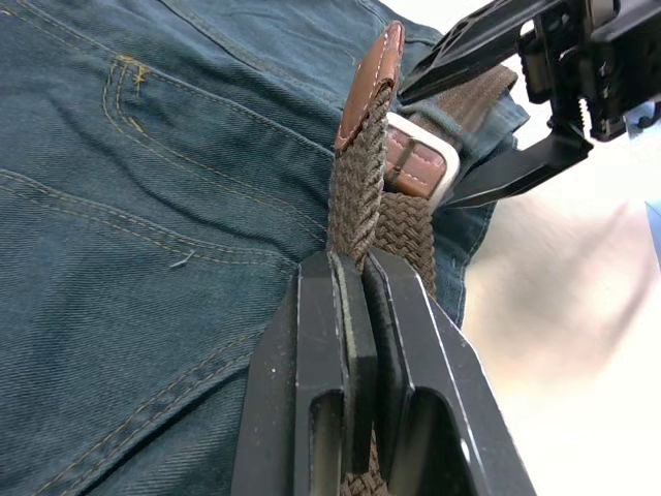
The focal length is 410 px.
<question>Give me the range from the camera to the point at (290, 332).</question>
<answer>It's about 0.066 m away.</answer>
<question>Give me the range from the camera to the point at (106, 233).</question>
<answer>It's about 0.159 m away.</answer>
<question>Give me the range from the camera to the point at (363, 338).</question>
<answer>It's about 0.065 m away.</answer>
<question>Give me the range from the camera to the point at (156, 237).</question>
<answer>It's about 0.164 m away.</answer>
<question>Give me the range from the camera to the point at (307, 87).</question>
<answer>It's about 0.235 m away.</answer>
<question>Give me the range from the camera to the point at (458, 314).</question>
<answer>It's about 0.217 m away.</answer>
